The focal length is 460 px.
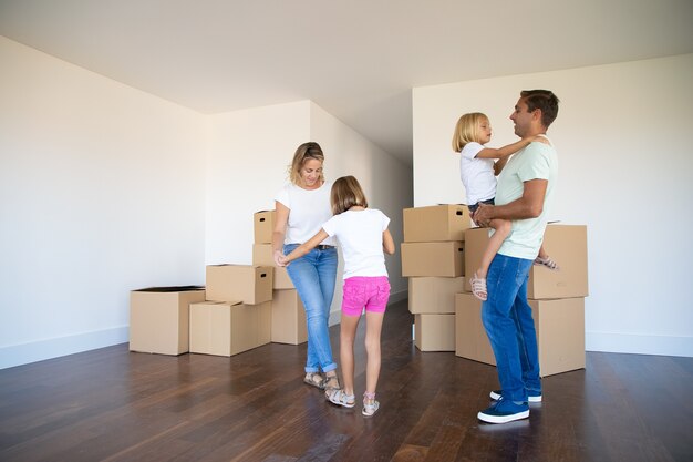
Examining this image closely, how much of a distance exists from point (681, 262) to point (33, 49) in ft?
16.0

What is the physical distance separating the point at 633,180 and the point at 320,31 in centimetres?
258

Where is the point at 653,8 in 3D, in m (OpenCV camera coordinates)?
(1.82, -1.32, 2.71)

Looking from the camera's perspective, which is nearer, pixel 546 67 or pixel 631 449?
pixel 631 449

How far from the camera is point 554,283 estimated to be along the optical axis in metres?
2.61

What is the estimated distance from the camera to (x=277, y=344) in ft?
12.0

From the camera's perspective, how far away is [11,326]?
299cm

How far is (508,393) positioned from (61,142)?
3395 millimetres

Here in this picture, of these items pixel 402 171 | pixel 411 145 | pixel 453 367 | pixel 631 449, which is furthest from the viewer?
pixel 402 171

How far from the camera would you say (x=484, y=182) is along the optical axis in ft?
7.63

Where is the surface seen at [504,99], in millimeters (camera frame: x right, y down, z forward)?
(1306, -1091, 3773)

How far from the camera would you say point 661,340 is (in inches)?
131

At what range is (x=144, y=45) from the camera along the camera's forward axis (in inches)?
123

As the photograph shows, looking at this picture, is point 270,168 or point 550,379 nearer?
point 550,379

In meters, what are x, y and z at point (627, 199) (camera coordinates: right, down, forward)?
(2.15, -0.24, 3.49)

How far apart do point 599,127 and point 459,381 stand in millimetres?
2379

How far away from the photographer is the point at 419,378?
257 cm

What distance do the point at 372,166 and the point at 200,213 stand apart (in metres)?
2.51

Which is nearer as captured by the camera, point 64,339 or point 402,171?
point 64,339

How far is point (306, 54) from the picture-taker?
3320 millimetres

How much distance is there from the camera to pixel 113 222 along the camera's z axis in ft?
12.2

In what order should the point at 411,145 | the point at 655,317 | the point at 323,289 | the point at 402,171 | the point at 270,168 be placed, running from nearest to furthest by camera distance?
the point at 323,289 < the point at 655,317 < the point at 270,168 < the point at 411,145 < the point at 402,171

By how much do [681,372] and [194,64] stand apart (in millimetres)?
3879
